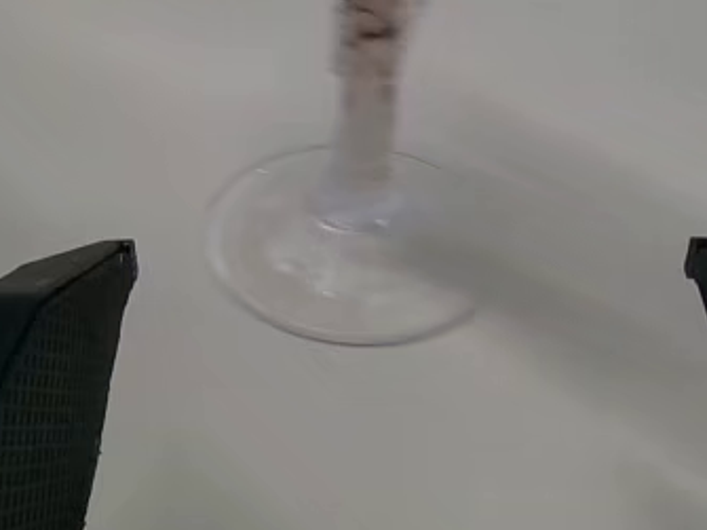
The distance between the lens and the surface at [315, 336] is 18 centimetres.
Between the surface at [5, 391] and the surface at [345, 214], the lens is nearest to the surface at [5, 391].
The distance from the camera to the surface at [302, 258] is 20 centimetres.
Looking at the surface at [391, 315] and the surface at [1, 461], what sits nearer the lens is the surface at [1, 461].
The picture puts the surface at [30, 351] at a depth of 7 centimetres.
